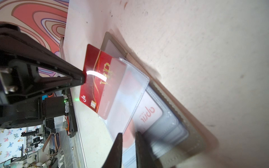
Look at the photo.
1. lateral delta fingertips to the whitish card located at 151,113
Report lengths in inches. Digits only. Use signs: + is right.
0.8
